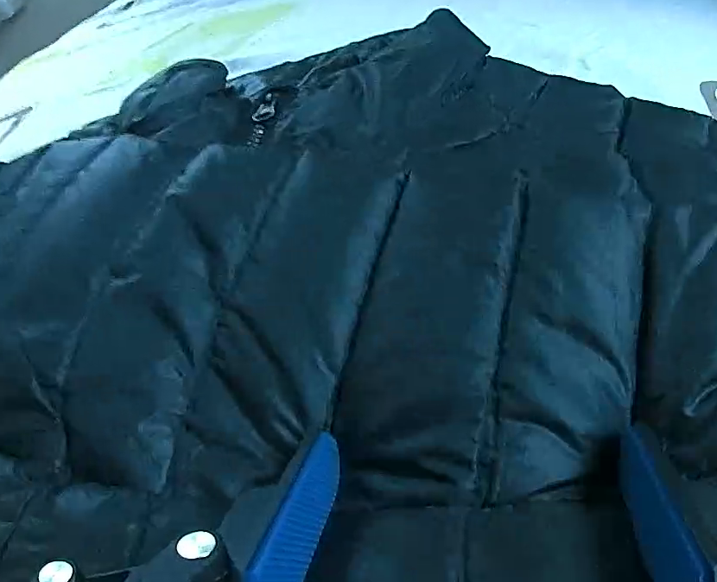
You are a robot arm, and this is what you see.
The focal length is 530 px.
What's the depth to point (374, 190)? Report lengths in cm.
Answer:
16.0cm.
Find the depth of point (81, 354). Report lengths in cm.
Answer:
13.6cm.
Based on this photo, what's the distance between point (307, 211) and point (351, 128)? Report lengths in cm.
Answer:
5.9cm.
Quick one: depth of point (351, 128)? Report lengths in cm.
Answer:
20.1cm.
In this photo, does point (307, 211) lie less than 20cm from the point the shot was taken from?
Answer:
Yes.
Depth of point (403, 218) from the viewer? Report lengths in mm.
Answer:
150mm.
